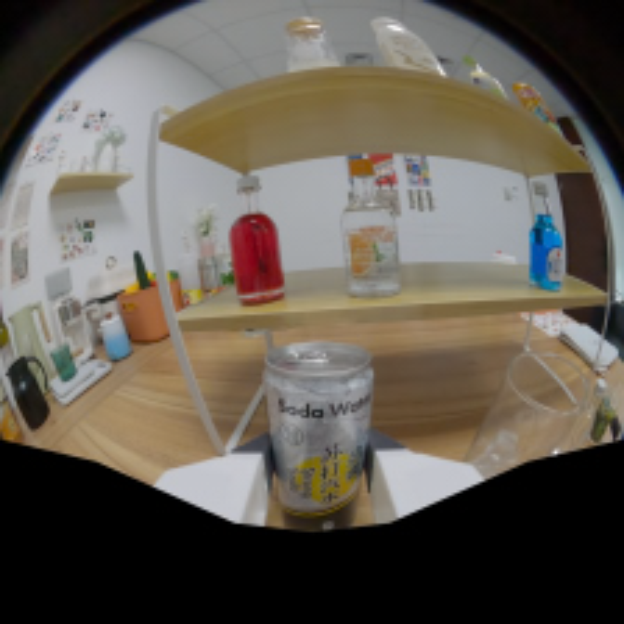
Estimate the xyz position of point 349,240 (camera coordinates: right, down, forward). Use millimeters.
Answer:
(25, -48, 154)

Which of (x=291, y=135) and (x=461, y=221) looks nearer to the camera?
(x=291, y=135)

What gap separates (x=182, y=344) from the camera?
0.173 metres

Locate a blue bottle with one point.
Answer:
[544,252]

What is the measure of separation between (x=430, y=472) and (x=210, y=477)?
0.081 metres

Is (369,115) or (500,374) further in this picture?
(500,374)

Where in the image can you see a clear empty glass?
(522, 405)

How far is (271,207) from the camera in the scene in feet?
6.150

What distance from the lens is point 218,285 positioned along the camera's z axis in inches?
24.78

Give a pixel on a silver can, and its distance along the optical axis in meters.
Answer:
(318, 424), 0.089 meters

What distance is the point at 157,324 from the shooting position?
1.853 feet

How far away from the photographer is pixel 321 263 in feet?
6.430

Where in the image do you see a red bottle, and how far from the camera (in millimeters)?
[257,257], 167 millimeters

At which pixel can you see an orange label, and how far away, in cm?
(371, 249), 14.7 cm

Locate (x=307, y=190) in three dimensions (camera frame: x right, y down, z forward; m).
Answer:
(-0.035, -0.992, 1.789)

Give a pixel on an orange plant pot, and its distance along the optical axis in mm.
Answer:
[143,310], 529 mm

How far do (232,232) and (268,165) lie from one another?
19.6 centimetres

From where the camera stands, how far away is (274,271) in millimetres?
177

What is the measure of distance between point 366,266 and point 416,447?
188 mm

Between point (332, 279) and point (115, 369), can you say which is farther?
point (115, 369)

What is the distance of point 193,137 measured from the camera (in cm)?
15.4

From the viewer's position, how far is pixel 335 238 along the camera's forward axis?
187.9 cm

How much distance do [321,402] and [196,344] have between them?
538mm
